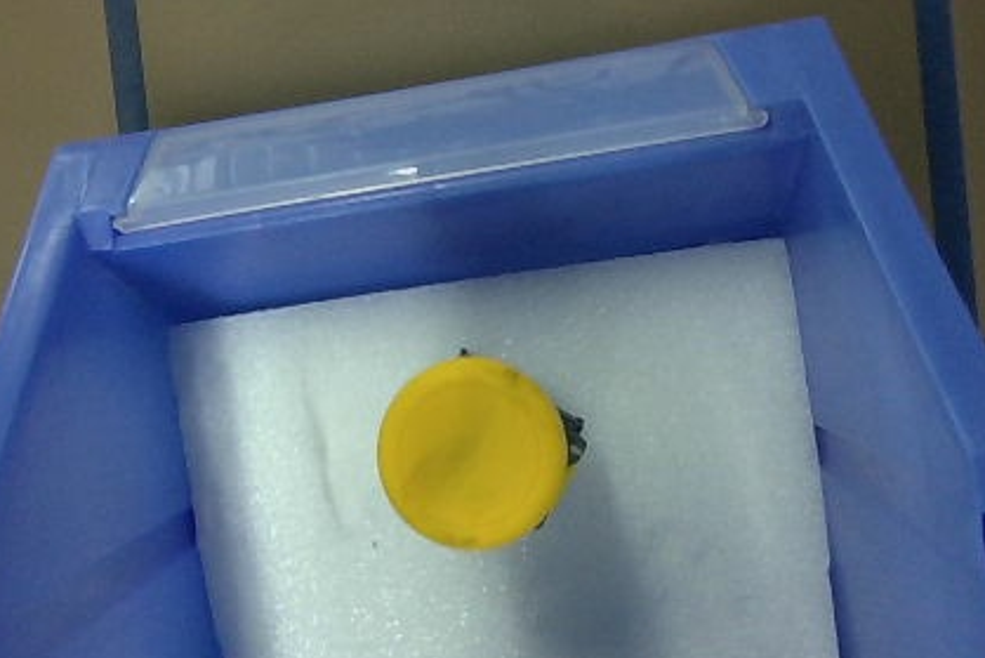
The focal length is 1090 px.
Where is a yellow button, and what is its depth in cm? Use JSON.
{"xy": [472, 453], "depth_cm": 21.7}
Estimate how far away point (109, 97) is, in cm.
33.3
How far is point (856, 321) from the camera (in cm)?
23.8
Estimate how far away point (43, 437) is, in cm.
23.7
